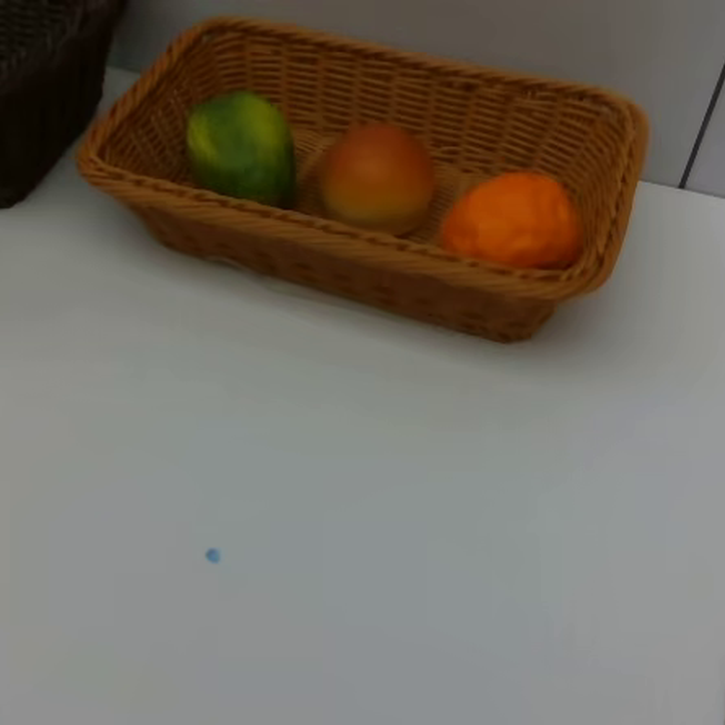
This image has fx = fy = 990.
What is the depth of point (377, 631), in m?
0.417
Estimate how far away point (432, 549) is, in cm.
44.5
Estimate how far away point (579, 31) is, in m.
0.572
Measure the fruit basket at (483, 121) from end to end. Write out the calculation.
True size ≈ 28.1 cm
Edges: (114, 106), (624, 234)
Apparent size = √((624 - 114)² + (234 - 106)²) = 526 px
